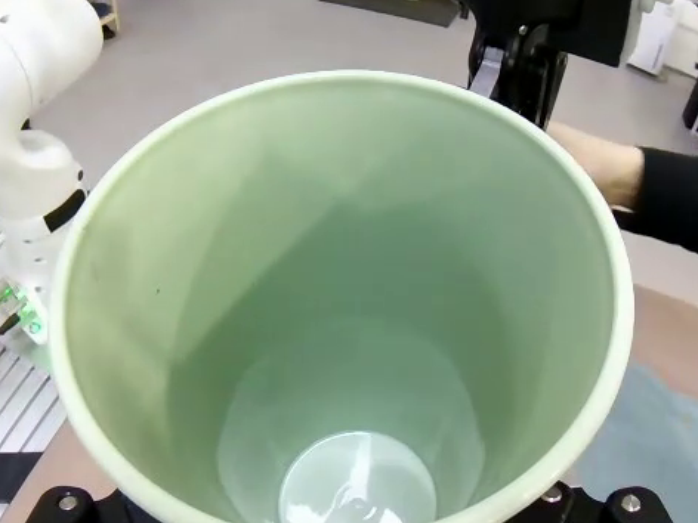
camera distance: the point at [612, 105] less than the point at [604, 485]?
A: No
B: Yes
A
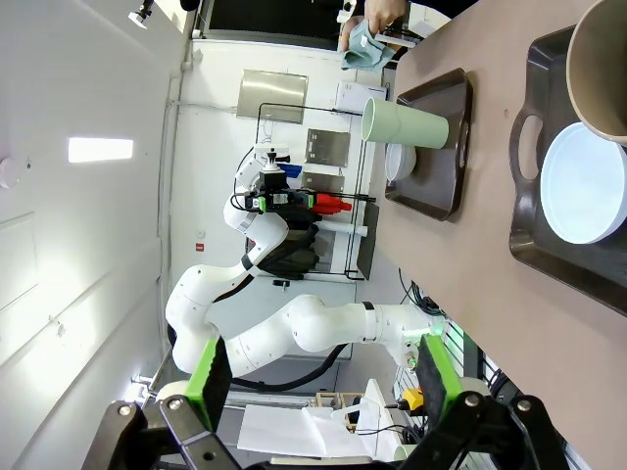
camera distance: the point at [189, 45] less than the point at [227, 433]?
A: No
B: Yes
A
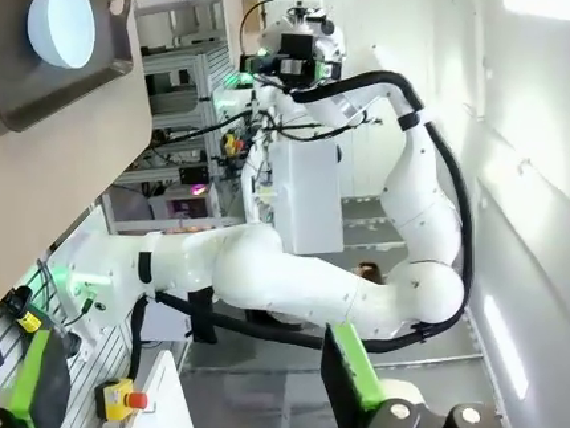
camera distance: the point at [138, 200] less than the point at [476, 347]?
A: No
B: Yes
B
